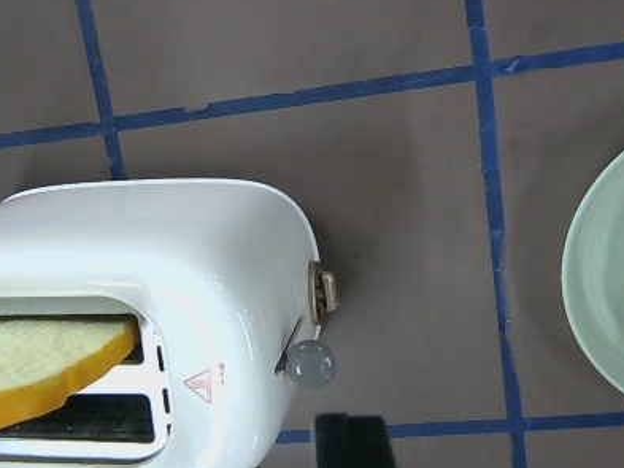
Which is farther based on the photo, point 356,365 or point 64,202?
point 356,365

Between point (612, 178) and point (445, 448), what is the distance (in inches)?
8.54

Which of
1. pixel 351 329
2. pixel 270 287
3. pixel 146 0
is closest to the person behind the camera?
pixel 270 287

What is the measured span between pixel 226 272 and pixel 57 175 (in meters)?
0.212

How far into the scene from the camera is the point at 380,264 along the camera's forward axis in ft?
1.597

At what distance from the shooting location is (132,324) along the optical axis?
357 millimetres

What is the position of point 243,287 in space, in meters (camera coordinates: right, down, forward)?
(-0.033, 0.026, 0.354)

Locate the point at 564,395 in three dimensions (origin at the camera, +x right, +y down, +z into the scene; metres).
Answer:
(0.167, 0.107, 0.495)

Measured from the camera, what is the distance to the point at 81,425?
0.386m

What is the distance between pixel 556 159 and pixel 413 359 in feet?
0.533

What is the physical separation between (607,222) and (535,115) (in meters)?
0.078

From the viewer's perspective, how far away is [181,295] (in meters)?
0.336

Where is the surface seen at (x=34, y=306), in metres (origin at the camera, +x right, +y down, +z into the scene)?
(-0.134, 0.035, 0.353)

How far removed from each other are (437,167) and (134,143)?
201 mm

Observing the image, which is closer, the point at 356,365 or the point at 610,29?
the point at 610,29

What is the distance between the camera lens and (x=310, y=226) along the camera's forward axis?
0.475 metres

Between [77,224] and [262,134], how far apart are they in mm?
136

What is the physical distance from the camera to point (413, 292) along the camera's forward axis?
1.606 feet

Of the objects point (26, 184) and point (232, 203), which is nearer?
point (232, 203)

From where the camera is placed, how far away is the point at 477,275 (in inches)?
18.89

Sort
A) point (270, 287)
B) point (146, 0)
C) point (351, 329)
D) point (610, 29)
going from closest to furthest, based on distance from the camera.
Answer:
point (270, 287)
point (610, 29)
point (146, 0)
point (351, 329)

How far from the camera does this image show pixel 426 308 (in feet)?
1.612

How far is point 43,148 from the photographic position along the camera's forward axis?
499 millimetres
